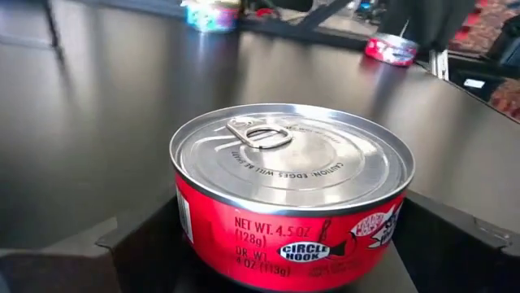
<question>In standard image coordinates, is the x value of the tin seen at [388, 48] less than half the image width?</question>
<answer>no</answer>
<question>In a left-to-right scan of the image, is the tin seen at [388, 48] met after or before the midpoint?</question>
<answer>after</answer>
